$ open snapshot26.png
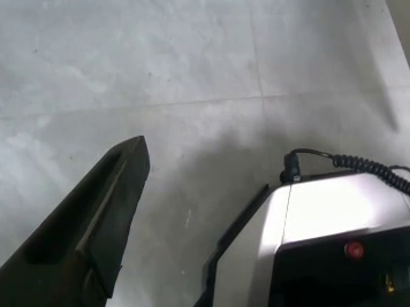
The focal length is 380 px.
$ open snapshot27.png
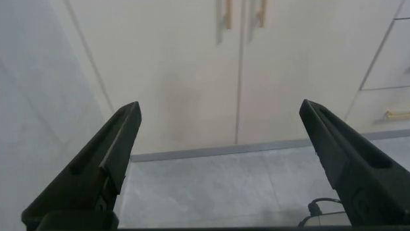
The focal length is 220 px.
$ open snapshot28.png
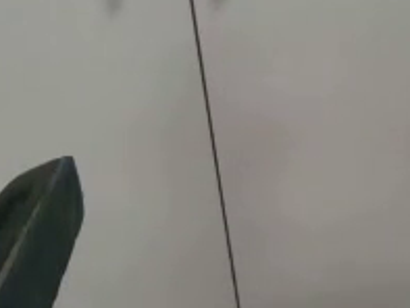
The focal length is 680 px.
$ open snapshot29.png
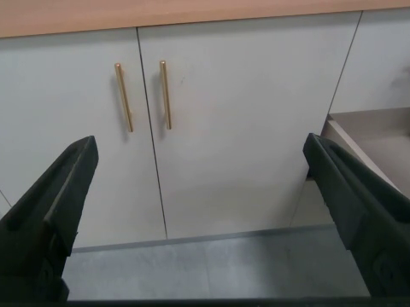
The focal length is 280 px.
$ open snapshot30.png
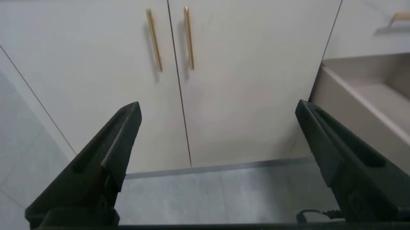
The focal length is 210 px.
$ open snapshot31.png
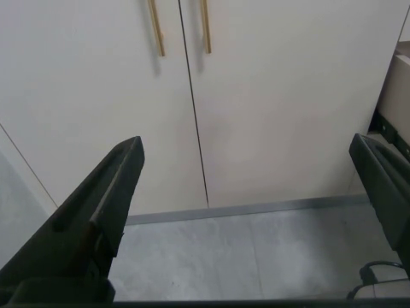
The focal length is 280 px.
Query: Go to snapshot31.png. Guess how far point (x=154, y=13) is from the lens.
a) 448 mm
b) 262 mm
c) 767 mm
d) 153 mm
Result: a) 448 mm
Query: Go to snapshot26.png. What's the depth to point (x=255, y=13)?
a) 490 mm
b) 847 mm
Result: b) 847 mm
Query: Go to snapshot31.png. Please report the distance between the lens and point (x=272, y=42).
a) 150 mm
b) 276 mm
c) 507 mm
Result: c) 507 mm
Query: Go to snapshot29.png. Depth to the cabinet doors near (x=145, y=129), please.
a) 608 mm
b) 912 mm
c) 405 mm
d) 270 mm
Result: a) 608 mm
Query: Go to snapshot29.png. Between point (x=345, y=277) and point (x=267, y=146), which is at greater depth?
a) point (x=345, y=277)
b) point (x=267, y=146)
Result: a) point (x=345, y=277)
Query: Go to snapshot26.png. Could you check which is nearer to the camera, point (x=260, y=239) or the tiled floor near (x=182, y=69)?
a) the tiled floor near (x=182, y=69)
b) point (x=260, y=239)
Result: b) point (x=260, y=239)
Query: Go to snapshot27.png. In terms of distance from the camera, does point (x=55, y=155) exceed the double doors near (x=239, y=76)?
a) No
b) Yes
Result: a) No
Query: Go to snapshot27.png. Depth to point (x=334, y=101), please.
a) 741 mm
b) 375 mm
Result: a) 741 mm
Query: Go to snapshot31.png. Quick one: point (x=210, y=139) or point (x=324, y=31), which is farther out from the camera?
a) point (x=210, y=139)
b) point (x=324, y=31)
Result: a) point (x=210, y=139)
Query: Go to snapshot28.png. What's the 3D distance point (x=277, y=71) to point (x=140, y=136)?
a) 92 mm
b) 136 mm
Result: b) 136 mm
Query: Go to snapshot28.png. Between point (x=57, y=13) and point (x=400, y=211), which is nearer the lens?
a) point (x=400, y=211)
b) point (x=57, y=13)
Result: b) point (x=57, y=13)
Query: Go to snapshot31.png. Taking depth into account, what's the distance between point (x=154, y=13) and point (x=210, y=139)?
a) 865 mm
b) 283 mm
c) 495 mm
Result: b) 283 mm
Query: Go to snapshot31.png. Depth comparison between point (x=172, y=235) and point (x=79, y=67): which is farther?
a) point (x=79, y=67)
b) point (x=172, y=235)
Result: b) point (x=172, y=235)
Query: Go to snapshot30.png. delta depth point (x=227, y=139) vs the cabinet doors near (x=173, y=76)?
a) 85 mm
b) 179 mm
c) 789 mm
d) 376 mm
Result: b) 179 mm
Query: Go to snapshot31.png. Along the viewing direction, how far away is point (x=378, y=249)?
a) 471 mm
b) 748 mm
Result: b) 748 mm
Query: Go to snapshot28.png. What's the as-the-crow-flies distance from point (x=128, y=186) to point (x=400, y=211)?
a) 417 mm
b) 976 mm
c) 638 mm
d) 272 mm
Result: d) 272 mm
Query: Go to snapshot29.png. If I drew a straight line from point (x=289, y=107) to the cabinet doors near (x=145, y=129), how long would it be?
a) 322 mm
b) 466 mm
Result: a) 322 mm
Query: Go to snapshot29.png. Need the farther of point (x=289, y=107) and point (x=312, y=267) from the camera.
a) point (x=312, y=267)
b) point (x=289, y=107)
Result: a) point (x=312, y=267)
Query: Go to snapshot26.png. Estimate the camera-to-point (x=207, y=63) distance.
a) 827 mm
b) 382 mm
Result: a) 827 mm
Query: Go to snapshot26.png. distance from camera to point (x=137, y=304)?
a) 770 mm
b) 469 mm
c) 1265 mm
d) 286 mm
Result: a) 770 mm
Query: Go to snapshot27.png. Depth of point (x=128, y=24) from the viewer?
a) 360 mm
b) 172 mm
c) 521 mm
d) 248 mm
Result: c) 521 mm
